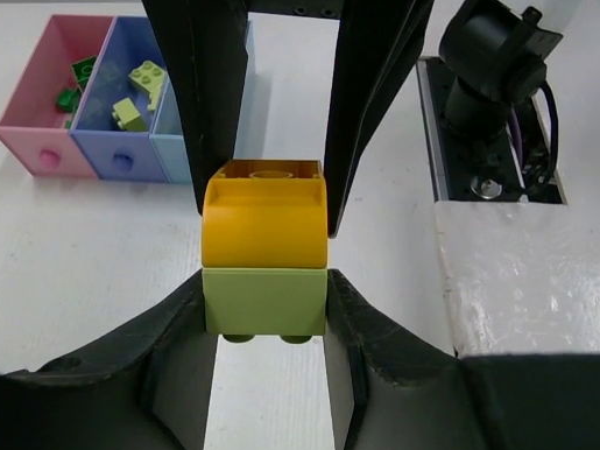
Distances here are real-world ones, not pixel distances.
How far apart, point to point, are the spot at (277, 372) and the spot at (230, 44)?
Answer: 0.292m
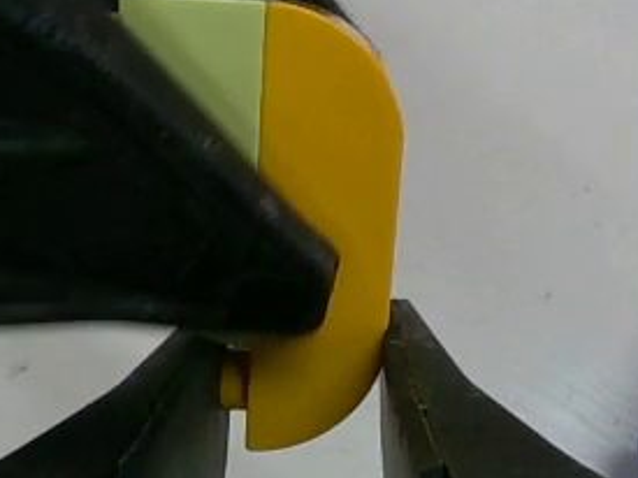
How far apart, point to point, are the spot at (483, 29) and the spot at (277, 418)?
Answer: 0.390m
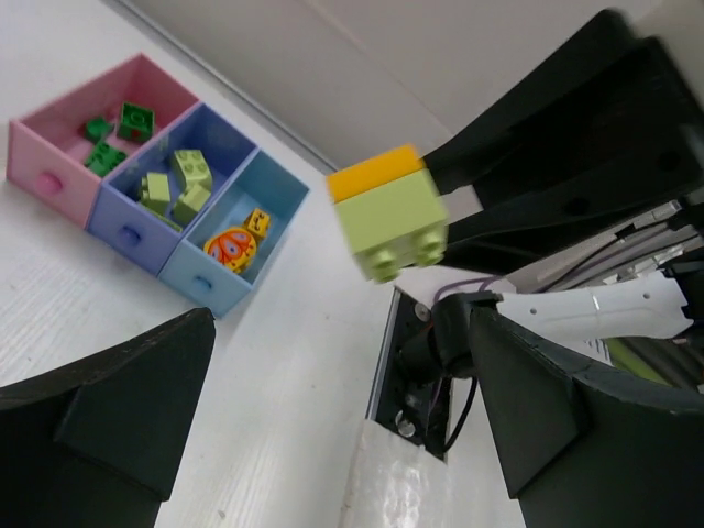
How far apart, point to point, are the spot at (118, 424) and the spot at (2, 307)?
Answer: 0.321m
